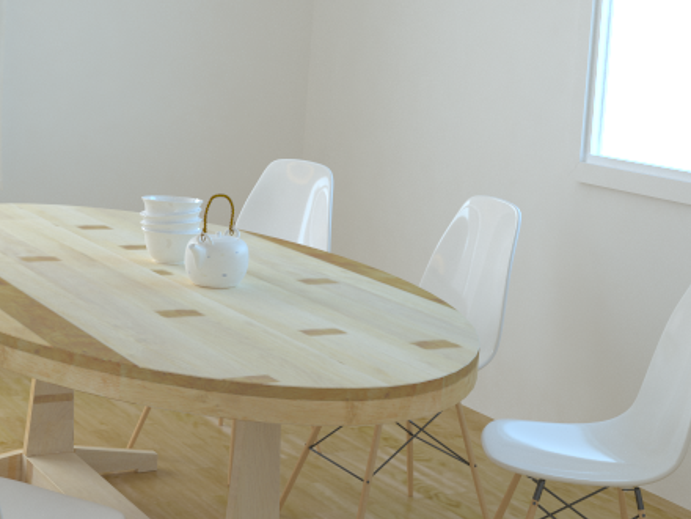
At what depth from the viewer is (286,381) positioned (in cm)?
245

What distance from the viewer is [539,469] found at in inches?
115

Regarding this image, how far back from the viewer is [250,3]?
592cm

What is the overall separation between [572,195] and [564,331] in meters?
0.45

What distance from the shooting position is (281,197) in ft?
14.9

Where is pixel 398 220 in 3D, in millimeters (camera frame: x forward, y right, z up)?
(5517, 209, 153)

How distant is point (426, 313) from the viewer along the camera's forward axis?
10.2ft

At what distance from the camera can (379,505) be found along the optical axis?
4050mm

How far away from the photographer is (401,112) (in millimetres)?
5477

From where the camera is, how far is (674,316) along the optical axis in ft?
10.4

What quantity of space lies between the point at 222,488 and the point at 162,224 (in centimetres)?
101

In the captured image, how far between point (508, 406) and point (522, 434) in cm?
177

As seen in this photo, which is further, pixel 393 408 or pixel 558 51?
pixel 558 51

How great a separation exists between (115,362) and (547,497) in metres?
2.05

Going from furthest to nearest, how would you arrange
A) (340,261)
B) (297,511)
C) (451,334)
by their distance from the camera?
(297,511) > (340,261) > (451,334)

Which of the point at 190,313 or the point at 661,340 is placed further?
the point at 661,340

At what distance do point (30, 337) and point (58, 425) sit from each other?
1415 millimetres

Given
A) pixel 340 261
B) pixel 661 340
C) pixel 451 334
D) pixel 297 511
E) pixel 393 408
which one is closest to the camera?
pixel 393 408

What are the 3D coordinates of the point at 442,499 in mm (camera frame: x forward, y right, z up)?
(4137, 283, -688)

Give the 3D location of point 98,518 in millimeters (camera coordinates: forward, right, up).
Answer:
(2482, -422, -438)

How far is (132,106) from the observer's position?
18.8ft

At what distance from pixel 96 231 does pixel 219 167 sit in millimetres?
2124

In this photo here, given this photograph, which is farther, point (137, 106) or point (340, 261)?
point (137, 106)
